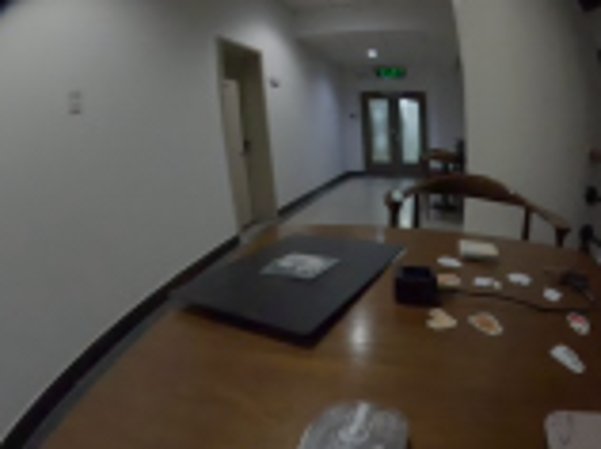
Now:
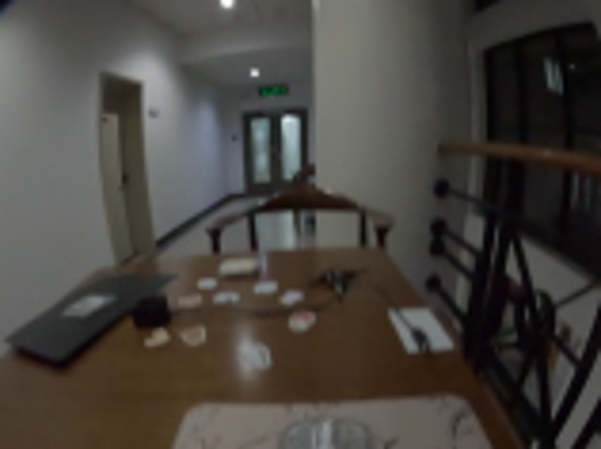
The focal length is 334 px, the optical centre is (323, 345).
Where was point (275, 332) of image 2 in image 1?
[564, 332]
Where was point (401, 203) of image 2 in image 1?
[556, 203]
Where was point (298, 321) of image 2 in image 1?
[576, 323]
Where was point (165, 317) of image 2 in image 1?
[433, 296]
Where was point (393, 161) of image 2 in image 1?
[550, 160]
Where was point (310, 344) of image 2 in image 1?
[599, 350]
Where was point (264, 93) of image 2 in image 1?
[381, 74]
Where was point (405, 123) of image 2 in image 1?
[559, 124]
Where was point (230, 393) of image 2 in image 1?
[570, 399]
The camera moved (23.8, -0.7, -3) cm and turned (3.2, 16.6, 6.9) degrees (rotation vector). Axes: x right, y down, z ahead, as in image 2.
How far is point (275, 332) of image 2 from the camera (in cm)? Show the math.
Same point in image 1: (564, 332)
Lens distortion: too large to triangulate
Depth: about 40.7 cm
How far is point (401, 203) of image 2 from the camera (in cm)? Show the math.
Same point in image 1: (556, 203)
Lens distortion: too large to triangulate
Depth: about 141.9 cm
